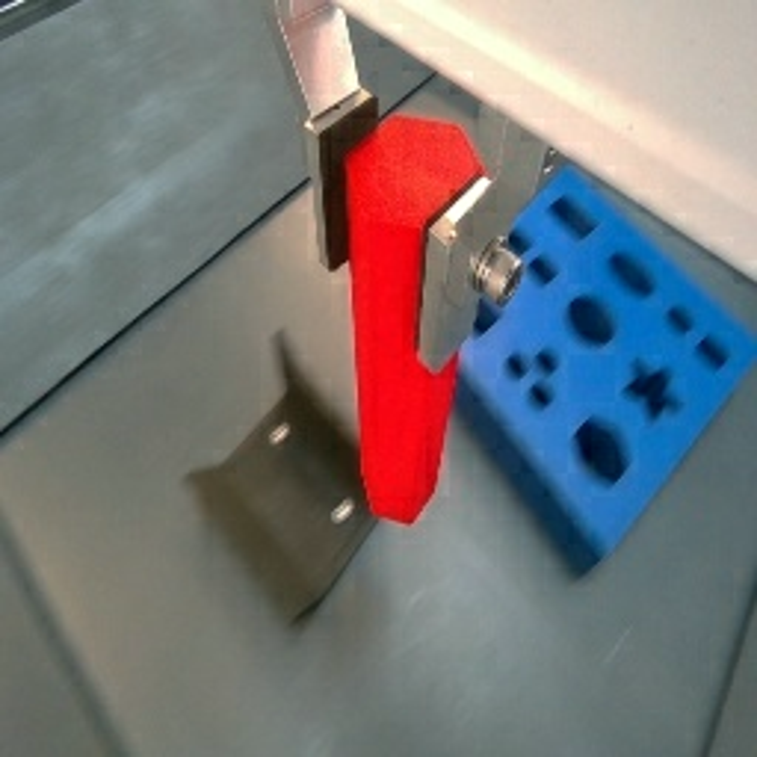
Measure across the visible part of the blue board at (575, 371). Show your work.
Real size ≈ 22.9 cm
Edges: (496, 456), (674, 267)
Size in the image = sqrt((674 - 496)^2 + (456 - 267)^2) = 260 px
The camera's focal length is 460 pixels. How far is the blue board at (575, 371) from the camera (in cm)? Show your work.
Depth = focal length * real size / size in the image = 460 * 22.9 / 260 = 40.5 cm
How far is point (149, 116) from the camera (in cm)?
44.9
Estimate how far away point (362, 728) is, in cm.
31.9
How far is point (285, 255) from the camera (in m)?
0.495
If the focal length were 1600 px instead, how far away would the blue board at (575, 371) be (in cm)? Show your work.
Depth = focal length * real size / size in the image = 1600 * 22.9 / 260 = 140.9 cm
